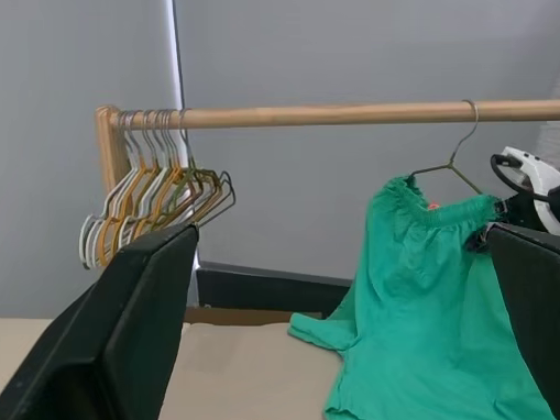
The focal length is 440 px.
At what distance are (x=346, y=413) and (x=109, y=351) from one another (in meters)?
0.431

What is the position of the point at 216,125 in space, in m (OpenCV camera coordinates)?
(-0.090, -0.118, 0.611)

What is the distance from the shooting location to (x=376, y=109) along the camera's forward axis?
579 millimetres

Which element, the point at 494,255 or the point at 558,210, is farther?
the point at 558,210

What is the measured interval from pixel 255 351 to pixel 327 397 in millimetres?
134

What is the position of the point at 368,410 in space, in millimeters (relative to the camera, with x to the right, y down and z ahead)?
(90, 207, 431)

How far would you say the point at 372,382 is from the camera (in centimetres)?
47.1

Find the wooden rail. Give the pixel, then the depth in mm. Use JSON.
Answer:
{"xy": [387, 114], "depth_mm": 578}

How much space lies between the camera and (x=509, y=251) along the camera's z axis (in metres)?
0.093

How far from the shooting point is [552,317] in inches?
2.97

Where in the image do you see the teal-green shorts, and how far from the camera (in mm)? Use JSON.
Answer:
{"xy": [432, 311], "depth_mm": 550}

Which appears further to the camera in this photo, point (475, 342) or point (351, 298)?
point (351, 298)

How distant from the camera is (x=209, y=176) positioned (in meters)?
0.709

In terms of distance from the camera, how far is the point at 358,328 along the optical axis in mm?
558

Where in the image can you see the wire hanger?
(453, 168)

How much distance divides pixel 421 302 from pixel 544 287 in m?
0.514

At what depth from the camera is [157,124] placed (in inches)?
24.08

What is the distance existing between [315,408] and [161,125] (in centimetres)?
42.0

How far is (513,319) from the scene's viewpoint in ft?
0.294
